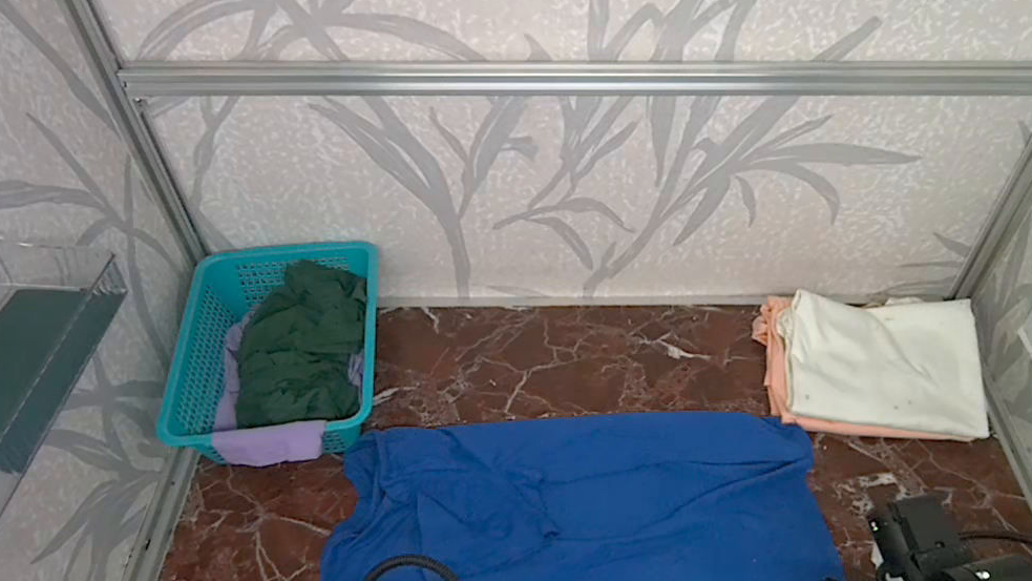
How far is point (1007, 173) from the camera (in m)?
1.110
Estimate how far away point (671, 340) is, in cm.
119.9
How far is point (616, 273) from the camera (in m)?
1.252
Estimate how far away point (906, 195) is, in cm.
114.5
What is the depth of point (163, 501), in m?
1.069
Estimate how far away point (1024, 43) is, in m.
0.963
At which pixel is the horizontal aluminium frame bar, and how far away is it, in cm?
(998, 79), 96.6 cm
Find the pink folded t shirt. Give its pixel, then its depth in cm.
(774, 317), 116.7 cm
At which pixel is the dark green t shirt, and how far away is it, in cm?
(299, 347), 108.7 cm
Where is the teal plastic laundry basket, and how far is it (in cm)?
(222, 285), 117.7 cm
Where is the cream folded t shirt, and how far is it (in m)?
(905, 368), 1.098 m
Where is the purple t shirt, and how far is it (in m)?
(259, 445), 0.945 m
